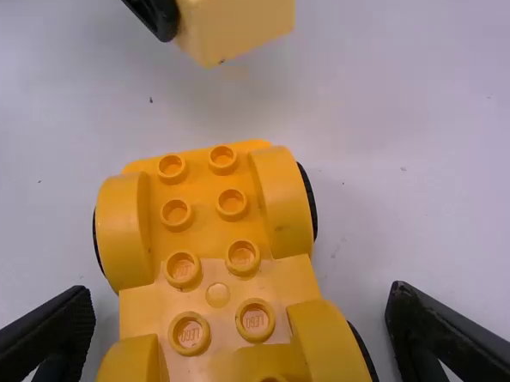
Question: How far does the TCP still need to travel forward to reach the level of the held block at pixel (239, 12)?
Answer: 1.3 inches

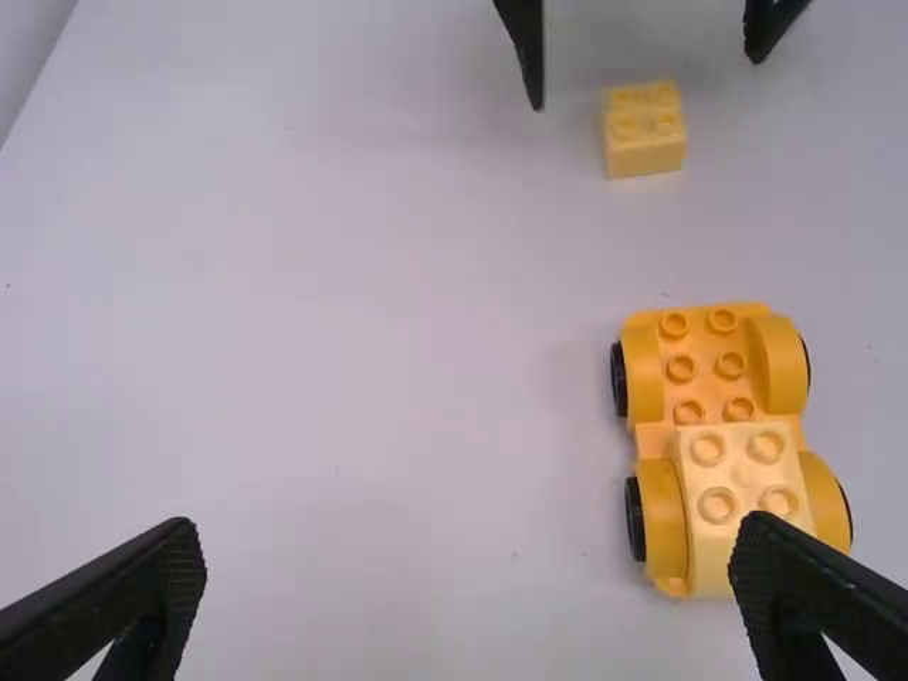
Question: How far does the TCP still need to travel forward to reach the level of the loose block?
Answer: 7.2 inches

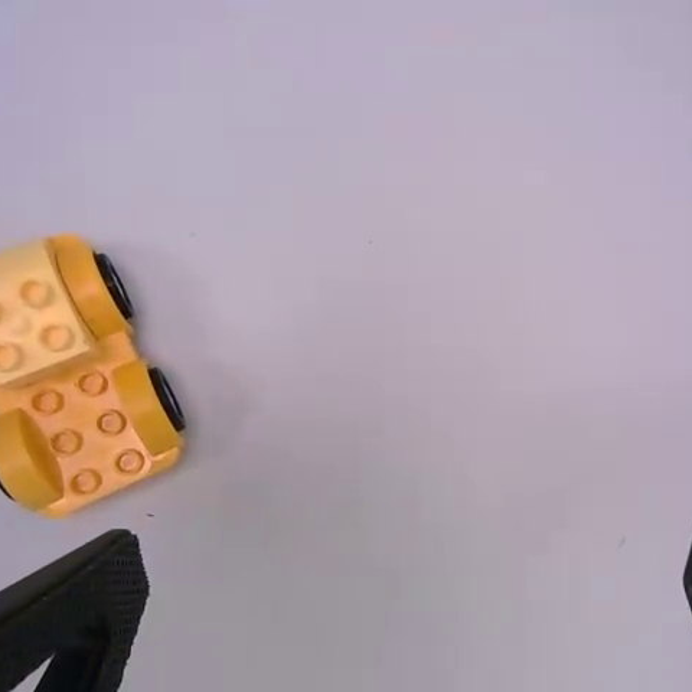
Question: How far does the TCP still need to travel forward to reach the level of the yellow car?
Answer: 4.2 inches

